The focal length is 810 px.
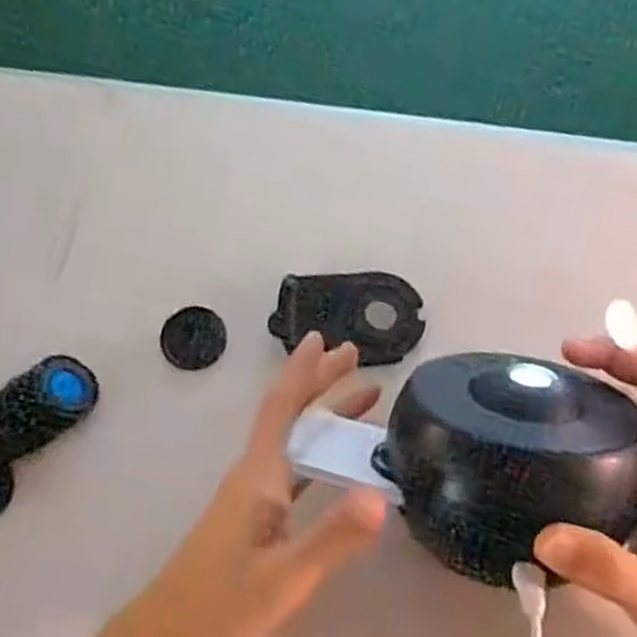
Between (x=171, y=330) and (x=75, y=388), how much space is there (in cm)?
6.4

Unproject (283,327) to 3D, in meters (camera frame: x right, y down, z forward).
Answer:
(-0.020, 0.005, 0.474)

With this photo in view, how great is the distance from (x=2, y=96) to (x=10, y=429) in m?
0.223

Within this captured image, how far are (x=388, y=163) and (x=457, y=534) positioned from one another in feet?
0.951

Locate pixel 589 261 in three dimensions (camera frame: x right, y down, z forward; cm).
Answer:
(18.0, -3.8, 52.8)

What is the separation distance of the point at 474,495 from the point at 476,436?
0.025m

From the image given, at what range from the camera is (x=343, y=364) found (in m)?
0.429

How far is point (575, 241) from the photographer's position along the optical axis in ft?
1.749

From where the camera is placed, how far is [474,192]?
54.8 centimetres

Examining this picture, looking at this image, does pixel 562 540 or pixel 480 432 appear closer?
pixel 562 540

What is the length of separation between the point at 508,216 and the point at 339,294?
149mm

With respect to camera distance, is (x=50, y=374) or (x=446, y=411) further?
(x=50, y=374)

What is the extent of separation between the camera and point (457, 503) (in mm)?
338

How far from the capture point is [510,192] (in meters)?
0.547

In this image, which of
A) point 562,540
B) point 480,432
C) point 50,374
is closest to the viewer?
point 562,540

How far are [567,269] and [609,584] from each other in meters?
0.270

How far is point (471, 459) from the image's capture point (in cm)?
33.9

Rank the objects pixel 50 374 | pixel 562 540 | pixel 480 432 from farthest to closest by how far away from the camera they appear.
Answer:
pixel 50 374 > pixel 480 432 > pixel 562 540

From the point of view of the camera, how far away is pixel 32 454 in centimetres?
46.6

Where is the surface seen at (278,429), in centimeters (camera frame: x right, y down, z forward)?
(-1.8, 5.2, 37.8)

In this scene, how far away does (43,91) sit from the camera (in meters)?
0.536

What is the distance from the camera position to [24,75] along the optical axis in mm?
539
